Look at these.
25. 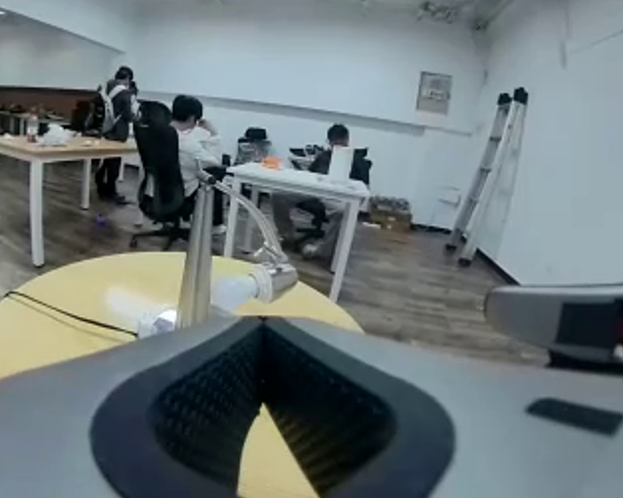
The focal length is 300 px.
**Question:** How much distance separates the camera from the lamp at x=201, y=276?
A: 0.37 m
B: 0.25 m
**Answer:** A

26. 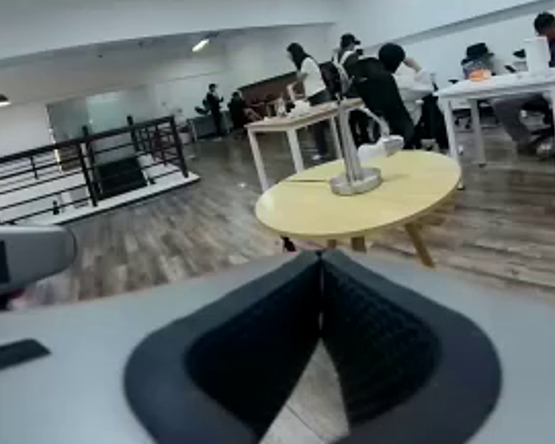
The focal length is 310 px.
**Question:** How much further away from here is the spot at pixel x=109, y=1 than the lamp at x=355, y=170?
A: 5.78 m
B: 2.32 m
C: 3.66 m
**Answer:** B

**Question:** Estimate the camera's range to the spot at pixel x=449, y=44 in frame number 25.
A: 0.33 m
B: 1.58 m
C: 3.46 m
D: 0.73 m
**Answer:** C

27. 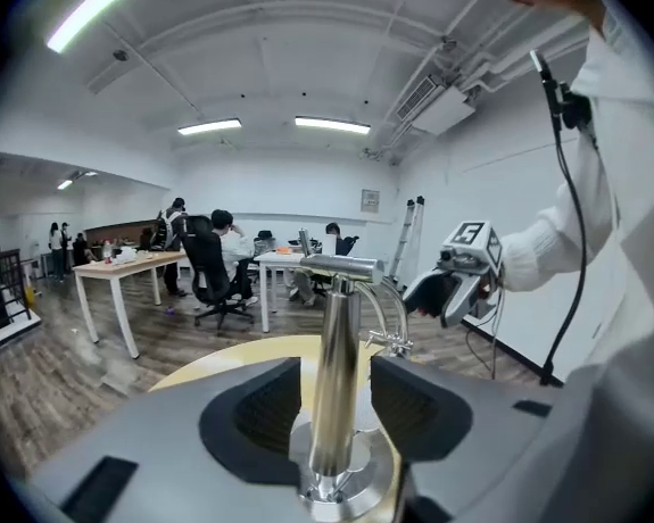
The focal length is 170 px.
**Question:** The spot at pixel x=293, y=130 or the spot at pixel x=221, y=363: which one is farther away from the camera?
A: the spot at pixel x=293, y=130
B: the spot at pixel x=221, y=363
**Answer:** A

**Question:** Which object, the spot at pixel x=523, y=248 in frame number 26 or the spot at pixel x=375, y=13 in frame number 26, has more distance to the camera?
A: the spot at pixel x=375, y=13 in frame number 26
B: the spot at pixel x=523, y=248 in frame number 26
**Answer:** A

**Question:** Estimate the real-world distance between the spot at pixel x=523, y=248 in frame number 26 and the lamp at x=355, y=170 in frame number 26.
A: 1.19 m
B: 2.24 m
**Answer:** A

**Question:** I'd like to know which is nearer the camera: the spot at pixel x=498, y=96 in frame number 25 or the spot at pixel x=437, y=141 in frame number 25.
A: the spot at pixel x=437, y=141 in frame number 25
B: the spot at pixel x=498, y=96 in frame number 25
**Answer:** B

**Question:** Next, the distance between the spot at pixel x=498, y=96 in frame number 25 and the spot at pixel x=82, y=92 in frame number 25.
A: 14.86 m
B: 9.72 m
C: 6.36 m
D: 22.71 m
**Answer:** C

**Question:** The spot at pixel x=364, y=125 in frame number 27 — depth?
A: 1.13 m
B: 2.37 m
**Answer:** B

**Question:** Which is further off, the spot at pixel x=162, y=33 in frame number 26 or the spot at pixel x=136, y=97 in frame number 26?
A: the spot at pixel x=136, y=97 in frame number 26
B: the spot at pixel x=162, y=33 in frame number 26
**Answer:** A

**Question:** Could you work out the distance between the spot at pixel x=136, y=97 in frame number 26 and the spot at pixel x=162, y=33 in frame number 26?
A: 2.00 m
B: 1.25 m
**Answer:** A

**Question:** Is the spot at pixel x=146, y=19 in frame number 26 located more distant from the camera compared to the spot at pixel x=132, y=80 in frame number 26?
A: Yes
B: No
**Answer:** B

